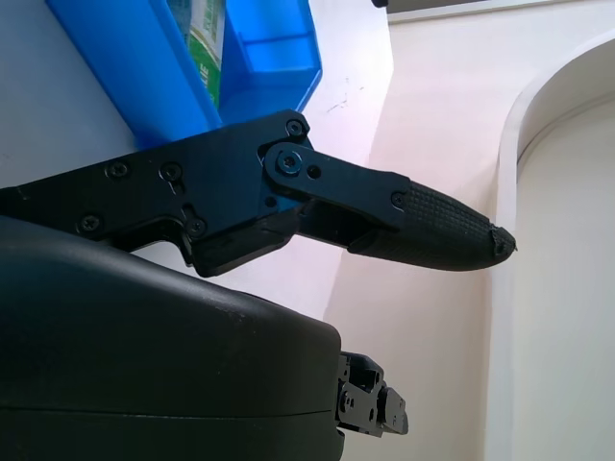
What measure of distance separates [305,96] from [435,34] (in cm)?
98.9

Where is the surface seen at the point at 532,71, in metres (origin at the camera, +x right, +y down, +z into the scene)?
(0.532, -0.391, 0.915)

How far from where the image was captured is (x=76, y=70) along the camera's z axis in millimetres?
203

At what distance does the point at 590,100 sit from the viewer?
898mm

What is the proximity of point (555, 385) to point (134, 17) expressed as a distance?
848 millimetres

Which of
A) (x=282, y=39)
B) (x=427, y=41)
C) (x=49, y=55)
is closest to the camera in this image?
(x=49, y=55)

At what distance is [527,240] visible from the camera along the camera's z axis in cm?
83.9

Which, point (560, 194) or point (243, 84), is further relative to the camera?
point (560, 194)

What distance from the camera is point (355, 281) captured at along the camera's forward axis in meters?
0.92

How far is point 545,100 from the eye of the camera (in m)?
0.87

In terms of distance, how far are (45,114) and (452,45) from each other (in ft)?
3.63

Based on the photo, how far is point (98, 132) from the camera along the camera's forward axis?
0.22m

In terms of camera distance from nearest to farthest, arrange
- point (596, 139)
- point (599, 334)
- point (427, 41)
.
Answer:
point (599, 334) < point (596, 139) < point (427, 41)

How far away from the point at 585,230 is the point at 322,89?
0.67 meters

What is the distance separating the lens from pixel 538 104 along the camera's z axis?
0.86 metres

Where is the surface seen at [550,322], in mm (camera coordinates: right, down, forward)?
(470, 182, 750)

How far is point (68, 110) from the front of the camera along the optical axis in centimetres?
20.0

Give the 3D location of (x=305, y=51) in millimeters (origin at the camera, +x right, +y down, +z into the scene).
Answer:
(-9, -151, 316)

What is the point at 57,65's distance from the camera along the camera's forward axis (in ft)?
0.64

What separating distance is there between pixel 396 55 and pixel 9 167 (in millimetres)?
1136

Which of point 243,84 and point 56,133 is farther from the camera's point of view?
point 243,84

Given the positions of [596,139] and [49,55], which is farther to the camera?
[596,139]

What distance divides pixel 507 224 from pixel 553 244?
17.5 centimetres
